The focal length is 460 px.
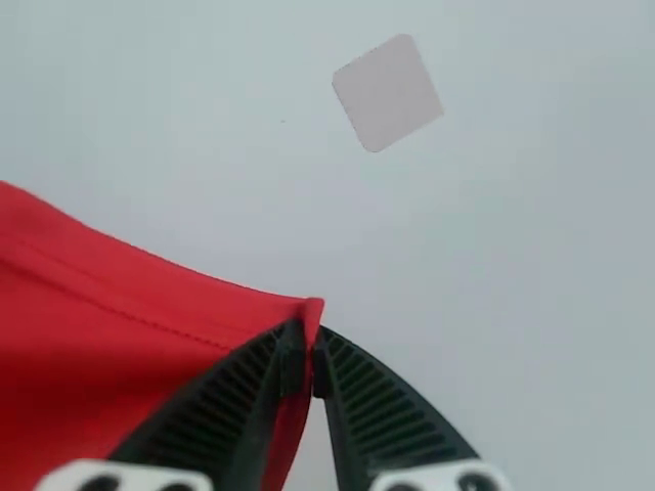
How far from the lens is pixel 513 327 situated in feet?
1.054

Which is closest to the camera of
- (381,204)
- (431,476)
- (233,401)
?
(431,476)

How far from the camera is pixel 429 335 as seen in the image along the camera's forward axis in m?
0.313

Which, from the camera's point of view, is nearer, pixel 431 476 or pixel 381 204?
pixel 431 476

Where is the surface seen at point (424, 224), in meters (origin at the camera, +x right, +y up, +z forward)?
(0.057, 0.014, 0.304)

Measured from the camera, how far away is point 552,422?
333 mm

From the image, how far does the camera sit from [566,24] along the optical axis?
302 mm

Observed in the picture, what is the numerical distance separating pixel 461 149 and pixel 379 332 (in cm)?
13.2

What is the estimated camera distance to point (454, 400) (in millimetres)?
321

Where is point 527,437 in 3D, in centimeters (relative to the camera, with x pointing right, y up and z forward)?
(13.6, -13.7, 33.1)

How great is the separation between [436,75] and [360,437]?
25.9 centimetres

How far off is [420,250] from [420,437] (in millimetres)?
225

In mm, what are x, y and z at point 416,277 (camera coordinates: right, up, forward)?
(53, -21, 307)

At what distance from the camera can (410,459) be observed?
81 mm

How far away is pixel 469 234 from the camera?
310 millimetres

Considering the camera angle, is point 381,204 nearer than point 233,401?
No

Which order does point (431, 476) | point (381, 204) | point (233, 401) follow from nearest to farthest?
point (431, 476), point (233, 401), point (381, 204)

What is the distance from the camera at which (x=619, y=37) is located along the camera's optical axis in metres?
0.307

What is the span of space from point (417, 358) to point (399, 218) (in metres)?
0.096

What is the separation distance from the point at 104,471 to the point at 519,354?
11.99 inches

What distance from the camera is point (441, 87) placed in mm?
295

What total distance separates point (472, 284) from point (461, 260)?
19mm

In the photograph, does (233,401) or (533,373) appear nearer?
(233,401)
